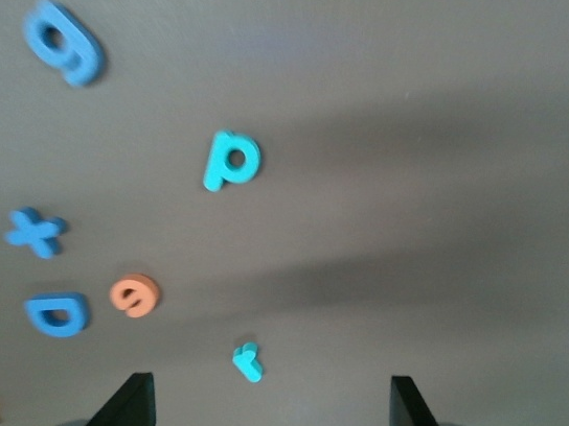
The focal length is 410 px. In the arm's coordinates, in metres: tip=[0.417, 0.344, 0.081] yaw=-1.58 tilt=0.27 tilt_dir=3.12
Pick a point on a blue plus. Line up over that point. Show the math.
Blue plus: at (39, 233)
Where the gripper would land: (283, 280)
Gap right in the image ≈ -0.135 m
Gap up in the image ≈ 0.036 m
Image right, in the arm's axes = (cos(yaw), sin(yaw)) = (cos(-1.58), sin(-1.58)) = (-0.009, -1.000)
Image up, in the arm's axes = (-sin(yaw), cos(yaw)) = (1.000, -0.009)
Move = gap right × image right + gap up × image up = -0.135 × (-0.009, -1.000) + 0.036 × (1.000, -0.009) = (0.037, 0.135) m
Target = tip + move = (0.417, 0.344) + (0.037, 0.135) = (0.454, 0.479) m
Length of the move = √(0.037² + 0.135²) = 0.140 m
Already lined up (within 0.02 m)? 0.140 ≥ 0.02, so no
